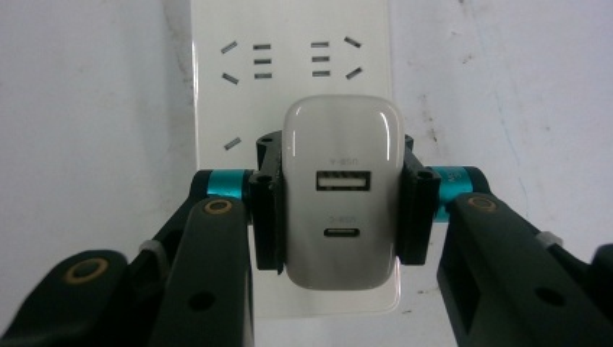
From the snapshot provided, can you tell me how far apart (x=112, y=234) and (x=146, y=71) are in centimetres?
8.7

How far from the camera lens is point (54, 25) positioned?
0.534 ft

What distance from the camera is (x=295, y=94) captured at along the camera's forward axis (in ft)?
0.434

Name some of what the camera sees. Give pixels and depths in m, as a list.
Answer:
- white USB charger [340,190]: 0.092 m
- strip [289,58]: 0.132 m

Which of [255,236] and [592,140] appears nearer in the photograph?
[255,236]

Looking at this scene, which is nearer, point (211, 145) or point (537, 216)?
point (211, 145)

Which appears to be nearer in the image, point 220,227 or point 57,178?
point 220,227

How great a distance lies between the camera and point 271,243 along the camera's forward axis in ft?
0.294

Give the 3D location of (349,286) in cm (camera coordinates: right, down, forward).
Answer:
(1.4, 3.6, 10.0)

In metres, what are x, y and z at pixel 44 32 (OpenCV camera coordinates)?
(-0.136, -0.074, 0.163)

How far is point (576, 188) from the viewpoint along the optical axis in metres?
0.163

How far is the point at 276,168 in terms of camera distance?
0.304ft

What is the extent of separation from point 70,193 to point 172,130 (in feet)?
0.207

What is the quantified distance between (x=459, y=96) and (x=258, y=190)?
130 millimetres

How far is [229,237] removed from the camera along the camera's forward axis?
0.067 m

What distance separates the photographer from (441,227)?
16.4cm

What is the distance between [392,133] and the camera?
0.295 ft

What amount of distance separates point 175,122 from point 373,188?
116mm
